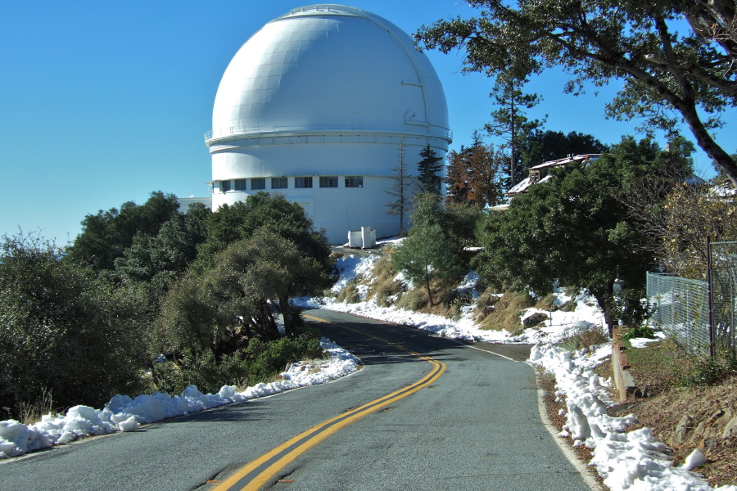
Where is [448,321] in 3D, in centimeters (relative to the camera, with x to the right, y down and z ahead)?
(456, 433, 3559)

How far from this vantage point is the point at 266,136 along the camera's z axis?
6375 centimetres

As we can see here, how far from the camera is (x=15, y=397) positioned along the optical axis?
36.5 ft

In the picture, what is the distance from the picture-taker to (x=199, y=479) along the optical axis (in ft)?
17.6

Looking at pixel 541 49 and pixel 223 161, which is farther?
pixel 223 161

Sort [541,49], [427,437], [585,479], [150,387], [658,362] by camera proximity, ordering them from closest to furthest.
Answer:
1. [585,479]
2. [427,437]
3. [658,362]
4. [541,49]
5. [150,387]

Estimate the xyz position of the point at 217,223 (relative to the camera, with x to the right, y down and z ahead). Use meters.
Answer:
(-10.50, -1.51, 43.28)

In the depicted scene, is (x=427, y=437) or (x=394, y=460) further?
(x=427, y=437)

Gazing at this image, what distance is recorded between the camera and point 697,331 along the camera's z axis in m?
8.76

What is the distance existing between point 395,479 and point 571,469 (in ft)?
5.70

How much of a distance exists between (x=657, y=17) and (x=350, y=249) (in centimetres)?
5011

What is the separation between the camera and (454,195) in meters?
61.6

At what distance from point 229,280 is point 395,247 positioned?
18.0 metres

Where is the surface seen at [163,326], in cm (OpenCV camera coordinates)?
(-805, 320, 2444)

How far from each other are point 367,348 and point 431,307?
12.7 meters

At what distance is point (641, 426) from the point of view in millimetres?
7195

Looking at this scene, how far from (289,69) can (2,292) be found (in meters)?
53.4

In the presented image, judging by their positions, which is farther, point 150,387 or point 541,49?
point 150,387

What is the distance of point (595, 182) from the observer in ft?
69.8

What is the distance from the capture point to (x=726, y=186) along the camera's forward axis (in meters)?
17.0

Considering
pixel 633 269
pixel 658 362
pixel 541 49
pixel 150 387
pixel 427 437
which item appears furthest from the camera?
pixel 633 269

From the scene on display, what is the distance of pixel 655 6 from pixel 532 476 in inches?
342

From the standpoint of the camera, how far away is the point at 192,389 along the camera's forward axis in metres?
10.8
